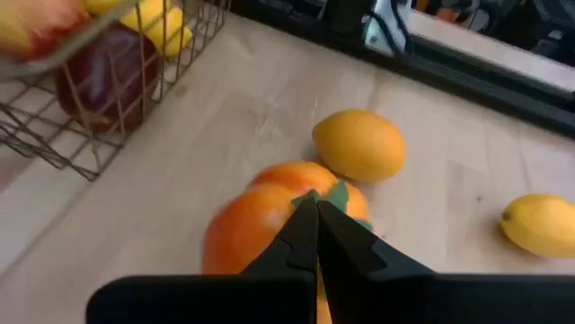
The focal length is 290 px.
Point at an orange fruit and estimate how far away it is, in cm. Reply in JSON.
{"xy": [359, 144], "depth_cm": 22.6}
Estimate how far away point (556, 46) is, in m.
1.50
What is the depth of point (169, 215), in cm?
21.3
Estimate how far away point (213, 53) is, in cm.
32.4
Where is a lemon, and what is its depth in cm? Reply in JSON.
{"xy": [539, 225], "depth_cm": 22.9}
